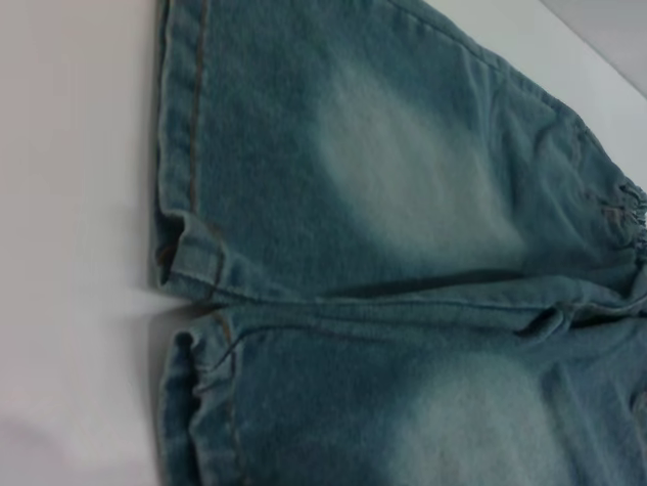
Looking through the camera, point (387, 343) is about 26.6 centimeters away.
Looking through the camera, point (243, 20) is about 25.2 centimeters away.
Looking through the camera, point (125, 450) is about 17.2 centimeters away.
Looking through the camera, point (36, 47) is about 18.6 centimeters away.
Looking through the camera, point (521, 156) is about 42.4 centimeters away.
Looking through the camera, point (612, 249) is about 50.0 centimeters away.
